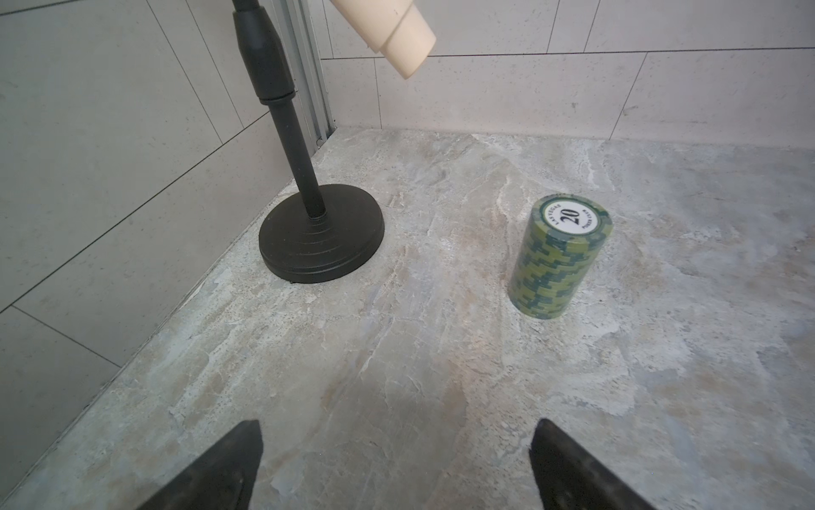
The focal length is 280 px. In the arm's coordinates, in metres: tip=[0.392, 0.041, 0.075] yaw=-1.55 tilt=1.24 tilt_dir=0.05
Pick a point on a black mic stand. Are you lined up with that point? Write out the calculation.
Black mic stand: pixel (320, 233)
Going straight down, the gripper lands at: (408, 473)
Offset right in the image ≈ -0.070 m
Offset up in the image ≈ 0.158 m
Image right, in the arm's axes = (cos(yaw), sin(yaw)) = (cos(-1.55), sin(-1.55)) = (0.021, -1.000)
Image up, in the arm's axes = (-sin(yaw), cos(yaw)) = (1.000, 0.021)
Move = offset right × image right + offset up × image up = -0.070 × (0.021, -1.000) + 0.158 × (1.000, 0.021) = (0.157, 0.073) m
Goal = tip + move = (0.392, 0.041) + (0.157, 0.073) = (0.549, 0.114) m
Length of the move = √(0.157² + 0.073²) = 0.173 m
Lined up (within 0.02 m)? 0.173 ≥ 0.02, so no
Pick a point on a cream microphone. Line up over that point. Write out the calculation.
Cream microphone: pixel (388, 30)
Going straight down, the gripper lands at: (408, 473)
Offset right in the image ≈ 0.003 m
Offset up in the image ≈ 0.151 m
Image right, in the arm's axes = (cos(yaw), sin(yaw)) = (cos(-1.55), sin(-1.55)) = (0.021, -1.000)
Image up, in the arm's axes = (-sin(yaw), cos(yaw)) = (1.000, 0.021)
Move = offset right × image right + offset up × image up = 0.003 × (0.021, -1.000) + 0.151 × (1.000, 0.021) = (0.151, 0.000) m
Goal = tip + move = (0.392, 0.041) + (0.151, 0.000) = (0.543, 0.041) m
Length of the move = √(0.151² + 0.000²) = 0.151 m
Already lined up (within 0.02 m)? 0.151 ≥ 0.02, so no
